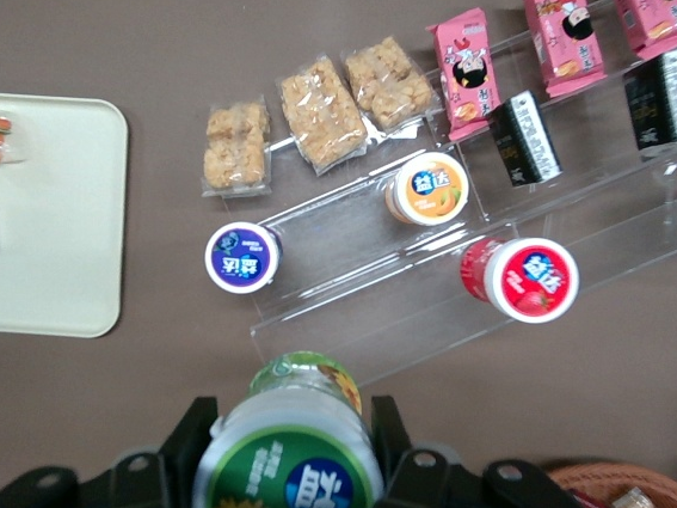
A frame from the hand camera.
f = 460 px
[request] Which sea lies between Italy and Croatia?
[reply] The Adriatic Sea lies between Italy and Croatia.
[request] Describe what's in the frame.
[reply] A black gripper holds a green-labelled container near a clear tiered stand with tubs, pink packets, black boxes and wrapped snacks on and around it, with a pale tray at the left.
[request] Guess how far the tray located at (45, 219) is from the lens. [mm] A rough figure will do. Answer in a sentence.
[reply] It's about 511 millimetres away.
[request] Give me the direct distance from the tray located at (45, 219) to the green gum located at (290, 446). [mm] A rough figure will do. Answer in a sentence.
[reply] My estimate is 511 millimetres.
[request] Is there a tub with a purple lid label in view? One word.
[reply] Yes
[request] Along the viewing direction, how far away is the surface at (321, 359)? [mm] A rough figure will do. Answer in a sentence.
[reply] The depth is 200 millimetres.
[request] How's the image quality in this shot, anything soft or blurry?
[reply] It's fairly evenly lit but a bit soft, so the fine print on the packaging is hard to read.
